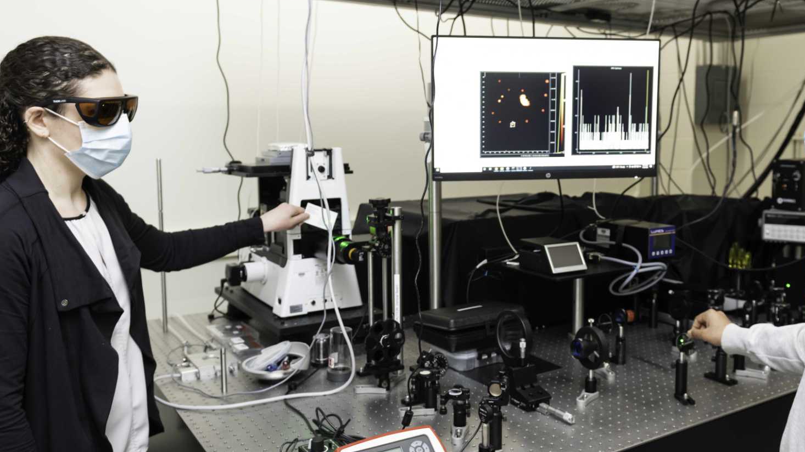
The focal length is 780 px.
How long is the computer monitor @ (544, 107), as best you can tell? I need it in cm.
51.1 centimeters
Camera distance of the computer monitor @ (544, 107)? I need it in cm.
178.7 centimeters
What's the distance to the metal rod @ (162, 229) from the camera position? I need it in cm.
222.6 centimeters
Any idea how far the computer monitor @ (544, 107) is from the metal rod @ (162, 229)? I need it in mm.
1179 millimeters
